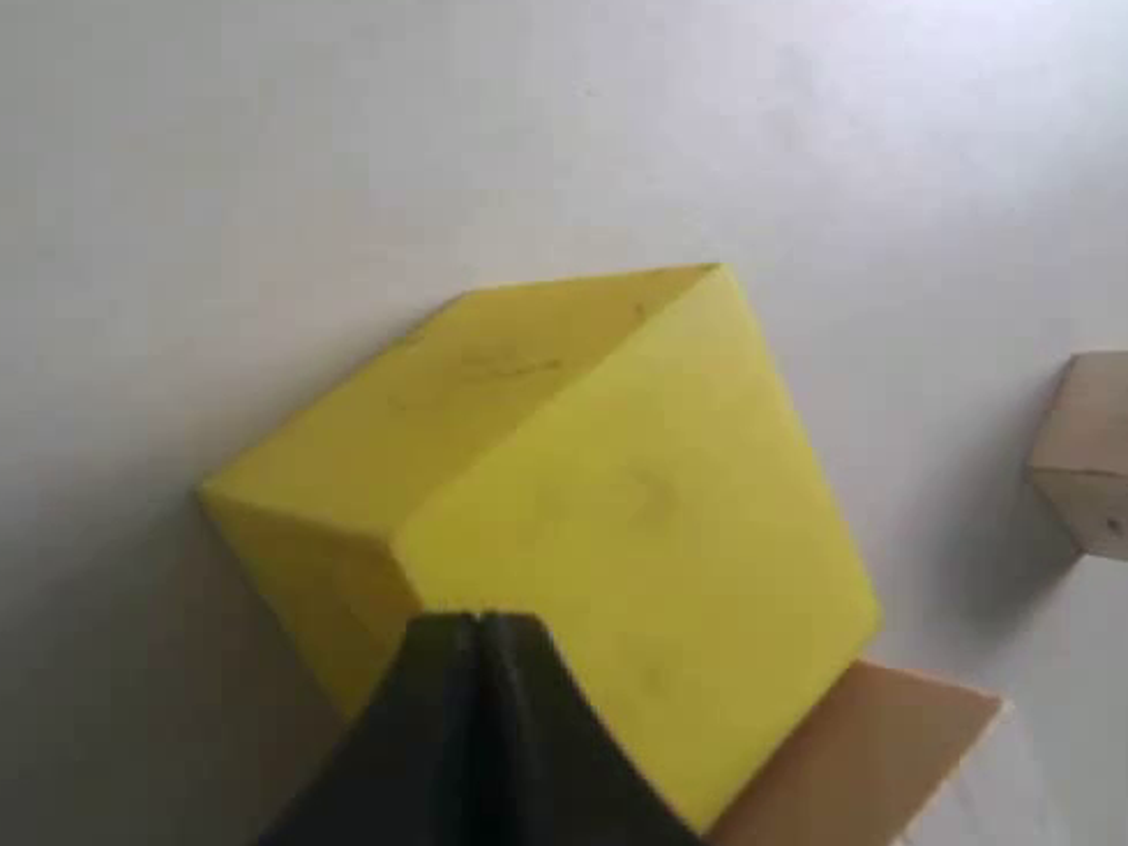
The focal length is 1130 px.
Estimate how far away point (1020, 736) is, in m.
0.150
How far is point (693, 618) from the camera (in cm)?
14.2
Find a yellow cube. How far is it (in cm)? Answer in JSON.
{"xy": [580, 452], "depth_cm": 13.4}
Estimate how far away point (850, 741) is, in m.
0.154
